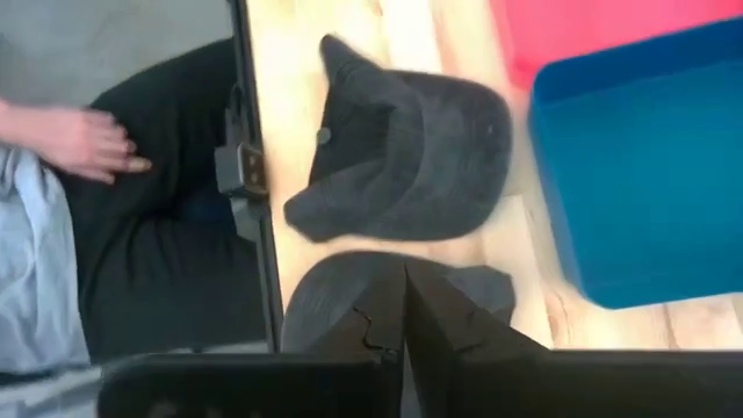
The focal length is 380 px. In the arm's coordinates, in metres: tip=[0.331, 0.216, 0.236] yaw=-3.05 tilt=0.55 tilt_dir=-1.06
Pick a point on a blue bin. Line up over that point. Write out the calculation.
Blue bin: at (635, 115)
Going straight down, the gripper lands at: (445, 268)
Gap right in the picture ≈ 0.170 m
Gap up in the picture ≈ 0.134 m
Picture right, in the arm's axes = (cos(yaw), sin(yaw)) = (cos(-3.05), sin(-3.05)) = (-0.996, -0.091)
Picture up, in the arm's axes = (-sin(yaw), cos(yaw)) = (0.091, -0.996)
Move = gap right × picture right + gap up × picture up = 0.170 × (-0.996, -0.091) + 0.134 × (0.091, -0.996) = (-0.157, -0.149) m
Goal = tip + move = (0.331, 0.216) + (-0.157, -0.149) = (0.174, 0.067) m
Length of the move = √((-0.157)² + (-0.149)²) = 0.216 m
Lined up before moving (within 0.02 m)? 0.216 ≥ 0.02, so no
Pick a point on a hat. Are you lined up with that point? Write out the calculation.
Hat: at (413, 152)
Going straight down, the gripper lands at: (445, 268)
Gap right in the picture ≈ -0.022 m
Gap up in the picture ≈ 0.099 m
Picture right, in the arm's axes = (cos(yaw), sin(yaw)) = (cos(-3.05), sin(-3.05)) = (-0.996, -0.091)
Picture up, in the arm's axes = (-sin(yaw), cos(yaw)) = (0.091, -0.996)
Move = gap right × picture right + gap up × picture up = -0.022 × (-0.996, -0.091) + 0.099 × (0.091, -0.996) = (0.031, -0.097) m
Goal = tip + move = (0.331, 0.216) + (0.031, -0.097) = (0.362, 0.119) m
Length of the move = √(0.031² + (-0.097)²) = 0.102 m
Lined up (within 0.02 m)? 0.102 ≥ 0.02, so no
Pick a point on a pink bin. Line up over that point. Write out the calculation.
Pink bin: at (550, 29)
Going straight down, the gripper lands at: (445, 268)
Gap right in the picture ≈ 0.106 m
Gap up in the picture ≈ 0.224 m
Picture right, in the arm's axes = (cos(yaw), sin(yaw)) = (cos(-3.05), sin(-3.05)) = (-0.996, -0.091)
Picture up, in the arm's axes = (-sin(yaw), cos(yaw)) = (0.091, -0.996)
Move = gap right × picture right + gap up × picture up = 0.106 × (-0.996, -0.091) + 0.224 × (0.091, -0.996) = (-0.085, -0.233) m
Goal = tip + move = (0.331, 0.216) + (-0.085, -0.233) = (0.246, -0.017) m
Length of the move = √((-0.085)² + (-0.233)²) = 0.248 m
Lined up before moving (within 0.02 m)? 0.248 ≥ 0.02, so no
